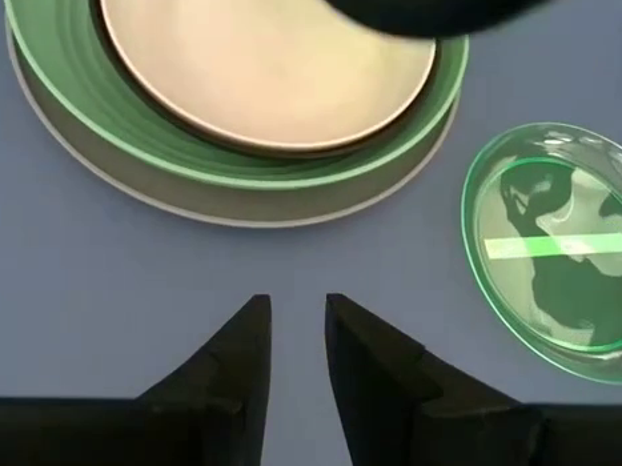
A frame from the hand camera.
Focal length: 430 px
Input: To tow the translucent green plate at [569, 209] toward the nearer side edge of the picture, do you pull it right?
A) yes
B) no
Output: A)
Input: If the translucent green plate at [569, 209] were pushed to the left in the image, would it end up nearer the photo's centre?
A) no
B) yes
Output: B)
